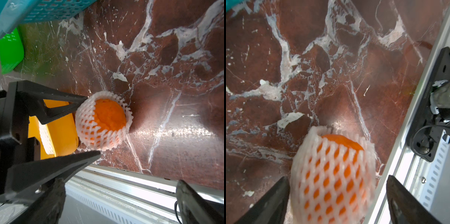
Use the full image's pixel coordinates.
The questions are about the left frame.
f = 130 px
- the netted orange at (105, 120) horizontal side vs hand: left
- Fingers up or down in cam image for the netted orange at (105, 120): up
- the netted orange at (105, 120) approach-axis distance ahead of gripper: 7 centimeters
